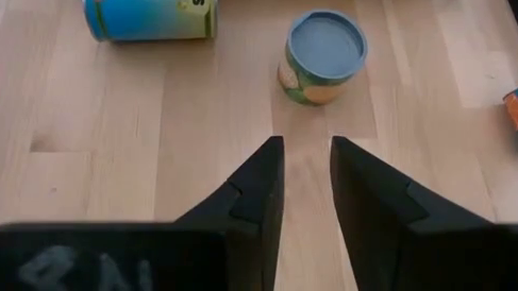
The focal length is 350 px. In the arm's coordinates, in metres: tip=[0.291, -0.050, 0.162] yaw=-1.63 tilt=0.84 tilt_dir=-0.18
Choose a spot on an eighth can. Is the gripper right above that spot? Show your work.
Eighth can: at (326, 52)
Spot straight below the gripper: (261, 228)
Gap right in the image: about 0.042 m
Gap up in the image: about 0.126 m
Image right, in the arm's axes = (cos(yaw), sin(yaw)) = (cos(-1.63), sin(-1.63)) = (-0.059, -0.998)
Image up, in the arm's axes = (-sin(yaw), cos(yaw)) = (0.998, -0.059)
Move = gap right * image right + gap up * image up = 0.042 * (-0.059, -0.998) + 0.126 * (0.998, -0.059) = (0.123, -0.049) m
Target = tip + move = (0.291, -0.050) + (0.123, -0.049) = (0.414, -0.099) m
Distance to move = sqrt(0.123^2 + (-0.049)^2) = 0.132 m
Lined up (within 0.02 m)? 0.132 >= 0.02, so no
